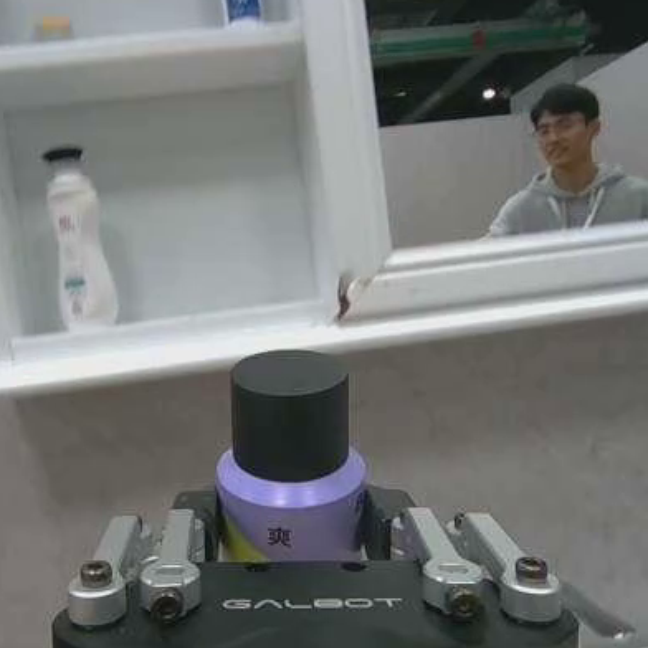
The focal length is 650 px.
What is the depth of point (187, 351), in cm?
46.0
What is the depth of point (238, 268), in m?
0.537
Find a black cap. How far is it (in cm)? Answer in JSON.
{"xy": [68, 156], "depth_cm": 46.3}
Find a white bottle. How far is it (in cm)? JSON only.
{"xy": [86, 293], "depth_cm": 47.3}
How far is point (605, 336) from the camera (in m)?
0.565
